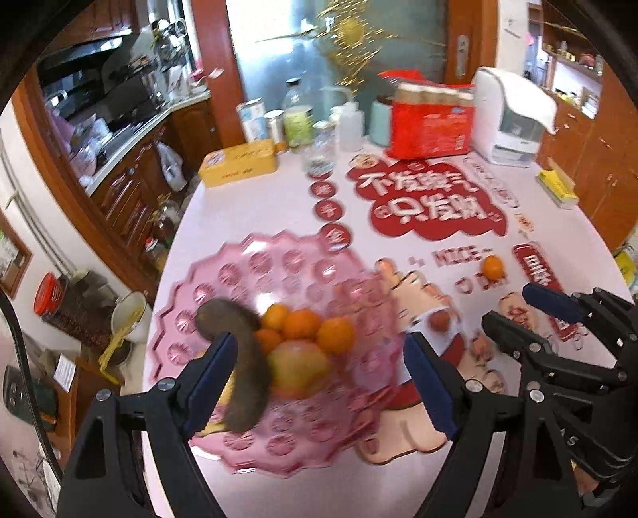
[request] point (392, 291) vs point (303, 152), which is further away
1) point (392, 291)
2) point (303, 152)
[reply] 2
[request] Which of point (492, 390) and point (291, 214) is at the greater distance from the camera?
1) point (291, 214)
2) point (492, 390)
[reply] 1
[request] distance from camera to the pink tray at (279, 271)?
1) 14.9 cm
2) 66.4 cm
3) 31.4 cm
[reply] 3
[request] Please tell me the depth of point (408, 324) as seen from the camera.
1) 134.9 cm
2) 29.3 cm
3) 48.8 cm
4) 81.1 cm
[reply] 2
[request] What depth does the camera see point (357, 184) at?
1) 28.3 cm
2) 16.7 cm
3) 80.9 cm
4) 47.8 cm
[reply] 4
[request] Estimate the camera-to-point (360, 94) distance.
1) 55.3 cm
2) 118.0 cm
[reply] 1
